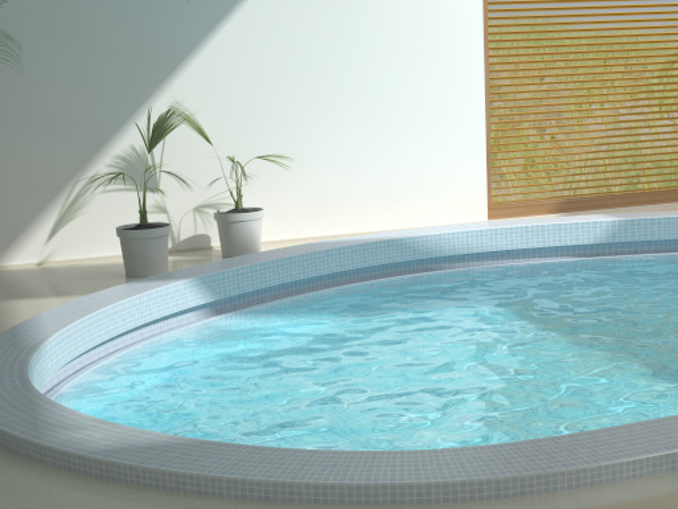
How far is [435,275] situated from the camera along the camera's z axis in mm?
9762

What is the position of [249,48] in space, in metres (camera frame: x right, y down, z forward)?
(-0.76, -1.73, 9.92)

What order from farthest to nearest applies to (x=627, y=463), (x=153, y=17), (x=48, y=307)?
(x=153, y=17)
(x=48, y=307)
(x=627, y=463)

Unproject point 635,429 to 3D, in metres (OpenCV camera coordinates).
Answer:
(1.16, 0.68, 4.54)

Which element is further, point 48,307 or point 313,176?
point 313,176

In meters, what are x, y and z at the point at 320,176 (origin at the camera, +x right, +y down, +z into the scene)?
(-0.16, -0.68, 10.27)

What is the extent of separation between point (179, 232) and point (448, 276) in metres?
2.31

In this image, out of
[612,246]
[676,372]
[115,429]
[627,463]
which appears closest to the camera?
[627,463]

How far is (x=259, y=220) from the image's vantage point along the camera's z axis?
958 cm

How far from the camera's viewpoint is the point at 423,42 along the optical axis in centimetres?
1039

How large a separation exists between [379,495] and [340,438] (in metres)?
1.58

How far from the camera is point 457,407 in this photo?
19.9 ft

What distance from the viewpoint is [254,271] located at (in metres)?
8.77

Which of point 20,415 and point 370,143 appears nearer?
point 20,415

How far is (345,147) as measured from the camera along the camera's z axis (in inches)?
406

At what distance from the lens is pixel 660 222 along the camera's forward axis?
10.2 meters

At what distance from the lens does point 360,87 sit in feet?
33.7

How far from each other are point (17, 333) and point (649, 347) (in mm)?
3758

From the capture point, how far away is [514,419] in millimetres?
5822

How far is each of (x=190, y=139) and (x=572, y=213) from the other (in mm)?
3709

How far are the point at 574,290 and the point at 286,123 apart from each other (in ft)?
9.55

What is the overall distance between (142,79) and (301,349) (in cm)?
332

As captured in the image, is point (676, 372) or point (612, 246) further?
point (612, 246)
